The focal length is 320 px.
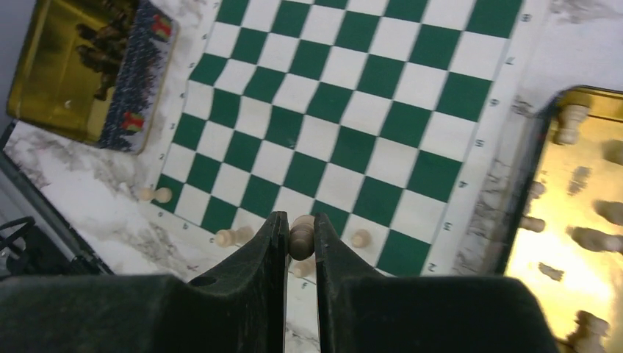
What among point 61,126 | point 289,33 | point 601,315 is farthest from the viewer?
point 61,126

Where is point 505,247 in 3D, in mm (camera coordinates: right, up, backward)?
(128, -46, -210)

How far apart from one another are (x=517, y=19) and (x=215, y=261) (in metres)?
0.358

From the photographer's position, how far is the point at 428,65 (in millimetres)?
281

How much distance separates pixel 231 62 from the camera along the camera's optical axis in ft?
1.137

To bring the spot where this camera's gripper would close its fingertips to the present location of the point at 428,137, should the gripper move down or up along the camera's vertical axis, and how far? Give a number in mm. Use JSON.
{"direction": "up", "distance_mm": 54}

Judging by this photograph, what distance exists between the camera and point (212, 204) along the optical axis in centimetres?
34.0

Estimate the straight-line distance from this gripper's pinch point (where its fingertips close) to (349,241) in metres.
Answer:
0.152

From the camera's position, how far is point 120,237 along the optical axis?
37.9 cm

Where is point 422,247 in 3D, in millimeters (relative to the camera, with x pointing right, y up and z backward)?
(92, -59, -271)

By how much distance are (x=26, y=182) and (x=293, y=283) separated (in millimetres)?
417

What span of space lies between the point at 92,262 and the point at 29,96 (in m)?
0.224

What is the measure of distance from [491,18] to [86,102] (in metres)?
0.474

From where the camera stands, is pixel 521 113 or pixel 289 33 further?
pixel 289 33

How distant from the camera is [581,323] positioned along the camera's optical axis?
0.231m

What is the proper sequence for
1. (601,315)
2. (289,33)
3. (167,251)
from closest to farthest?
(601,315)
(289,33)
(167,251)

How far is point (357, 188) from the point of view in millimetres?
292

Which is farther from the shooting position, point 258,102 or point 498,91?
point 258,102

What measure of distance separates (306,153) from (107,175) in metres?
0.264

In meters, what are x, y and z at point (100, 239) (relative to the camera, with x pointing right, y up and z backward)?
(-0.262, -0.075, -0.389)

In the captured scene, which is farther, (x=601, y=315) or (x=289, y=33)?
(x=289, y=33)

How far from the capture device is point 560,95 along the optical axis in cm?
20.3

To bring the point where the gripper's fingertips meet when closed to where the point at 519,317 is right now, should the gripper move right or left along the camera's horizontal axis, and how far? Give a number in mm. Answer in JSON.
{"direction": "right", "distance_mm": 26}

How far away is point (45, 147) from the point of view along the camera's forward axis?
43.5 cm

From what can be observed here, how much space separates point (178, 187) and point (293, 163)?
139mm

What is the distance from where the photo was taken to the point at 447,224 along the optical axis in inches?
10.45

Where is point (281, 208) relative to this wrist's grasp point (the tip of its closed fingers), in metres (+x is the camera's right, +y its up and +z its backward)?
(-0.027, -0.011, -0.165)
